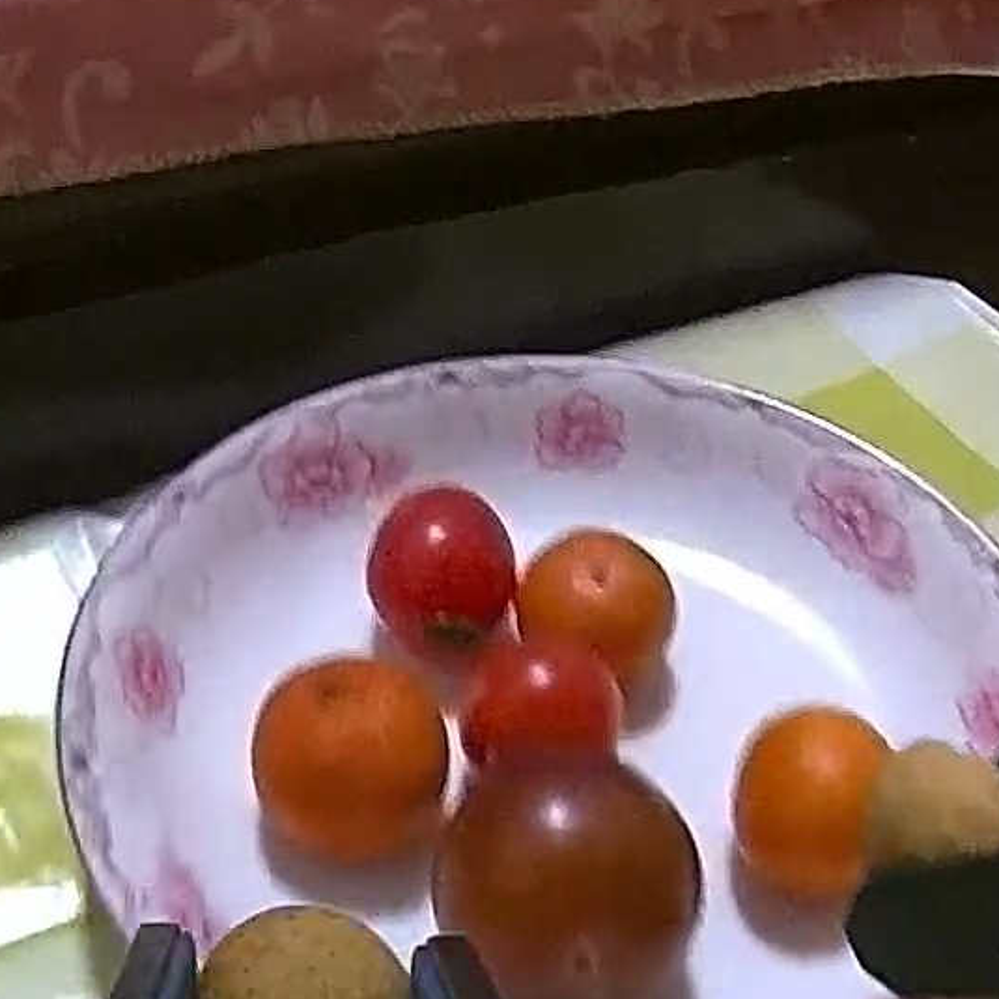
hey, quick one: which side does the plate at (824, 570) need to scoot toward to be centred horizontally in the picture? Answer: left
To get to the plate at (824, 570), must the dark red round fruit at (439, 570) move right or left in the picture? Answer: right
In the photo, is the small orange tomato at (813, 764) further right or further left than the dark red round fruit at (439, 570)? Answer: right
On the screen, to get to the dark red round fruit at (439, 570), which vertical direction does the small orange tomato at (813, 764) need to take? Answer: up
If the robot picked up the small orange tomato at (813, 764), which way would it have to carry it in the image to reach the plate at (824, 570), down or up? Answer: up
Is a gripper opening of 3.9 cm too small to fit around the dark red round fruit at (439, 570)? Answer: No
